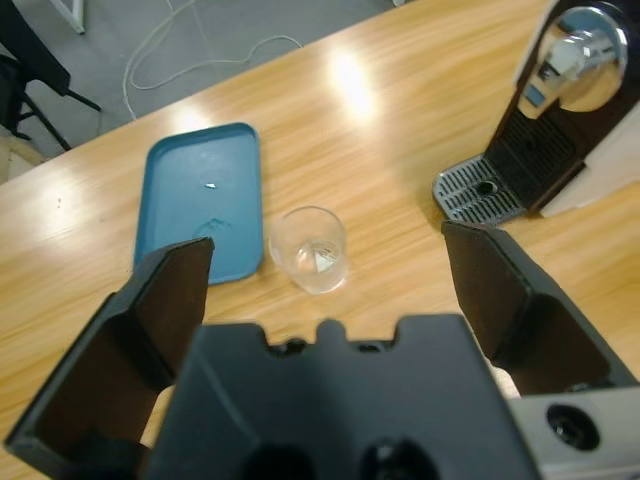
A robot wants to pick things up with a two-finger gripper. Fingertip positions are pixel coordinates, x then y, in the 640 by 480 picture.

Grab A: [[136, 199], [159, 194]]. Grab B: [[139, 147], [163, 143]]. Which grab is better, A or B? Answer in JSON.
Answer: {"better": "A", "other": "finger_hits_object"}

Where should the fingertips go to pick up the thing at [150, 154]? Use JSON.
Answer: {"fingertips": [[249, 194], [270, 191]]}

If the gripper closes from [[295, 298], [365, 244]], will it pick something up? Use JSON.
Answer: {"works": false, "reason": "slips"}

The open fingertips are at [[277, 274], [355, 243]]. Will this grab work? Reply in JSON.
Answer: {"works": true}

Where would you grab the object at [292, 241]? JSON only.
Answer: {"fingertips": [[271, 266], [351, 226]]}

